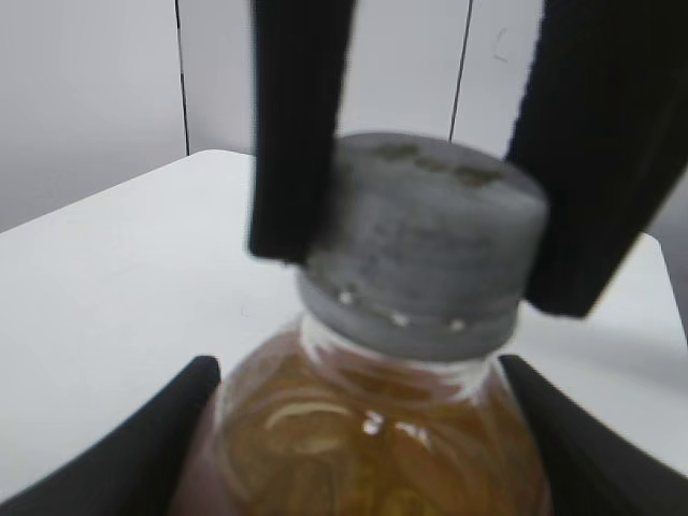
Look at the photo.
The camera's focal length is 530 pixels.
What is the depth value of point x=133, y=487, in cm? Roughly 7.5 cm from the viewpoint.
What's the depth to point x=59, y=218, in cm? About 43.6 cm from the camera.
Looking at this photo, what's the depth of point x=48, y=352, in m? That's 0.292 m.
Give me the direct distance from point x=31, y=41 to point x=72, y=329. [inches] About 11.9 in, straight-line.
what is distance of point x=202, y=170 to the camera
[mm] 563 mm.
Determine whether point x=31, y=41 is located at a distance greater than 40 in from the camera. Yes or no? no
